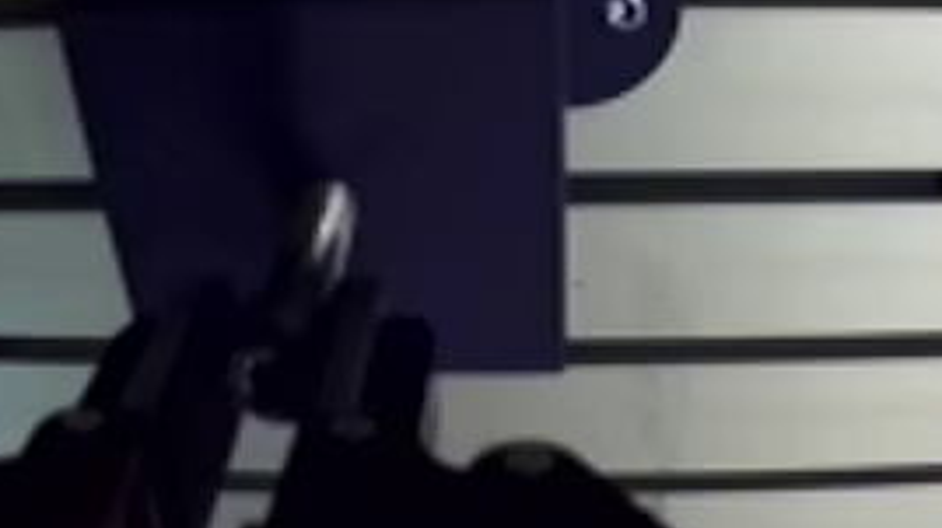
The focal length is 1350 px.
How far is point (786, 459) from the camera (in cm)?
34.9
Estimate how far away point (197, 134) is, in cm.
20.2
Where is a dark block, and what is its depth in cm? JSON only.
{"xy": [309, 26], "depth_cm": 19.0}
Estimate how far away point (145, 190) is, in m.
0.208
